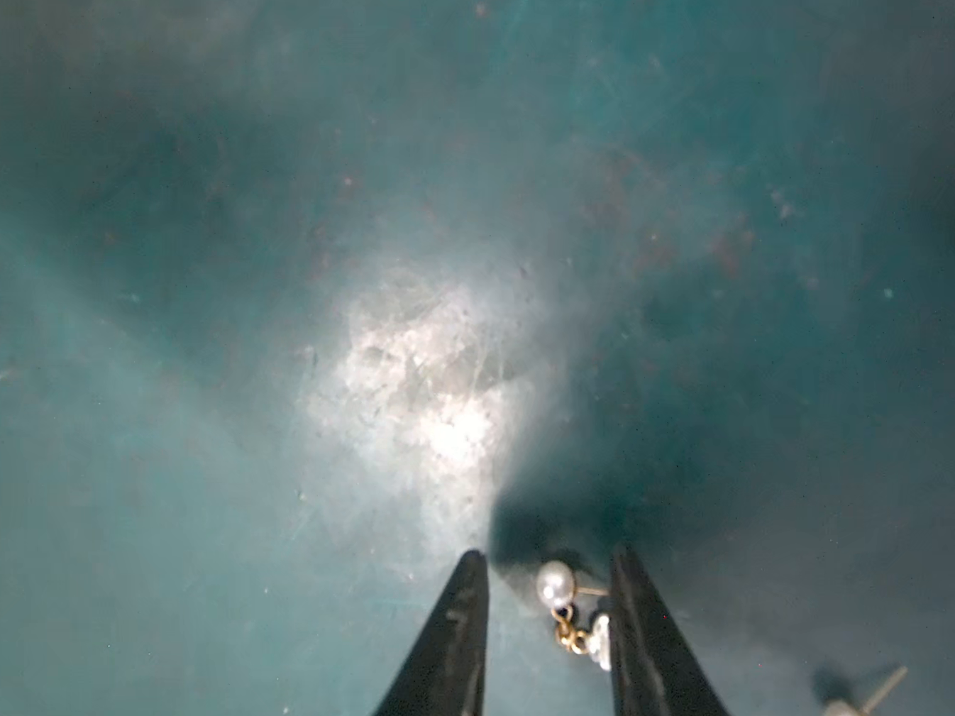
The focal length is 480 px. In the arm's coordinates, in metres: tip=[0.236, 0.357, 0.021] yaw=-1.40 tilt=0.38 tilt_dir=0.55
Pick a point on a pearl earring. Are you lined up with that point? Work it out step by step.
Pearl earring: at (555, 582)
Going straight down, the gripper lands at: (555, 555)
Offset right in the image ≈ 0.000 m
Offset up in the image ≈ -0.004 m
Image right, in the arm's axes = (cos(yaw), sin(yaw)) = (cos(-1.40), sin(-1.40)) = (0.170, -0.985)
Image up, in the arm's axes = (-sin(yaw), cos(yaw)) = (0.985, 0.170)
Move = offset right · image right + offset up · image up = 0.000 · (0.170, -0.985) + (-0.004) · (0.985, 0.170) = (-0.004, -0.001) m
New position = tip + move = (0.236, 0.357) + (-0.004, -0.001) = (0.232, 0.356) m
Length of the move = √((-0.004)² + (-0.001)²) = 0.004 m
Lined up (within 0.02 m)? 0.004 < 0.02, so yes
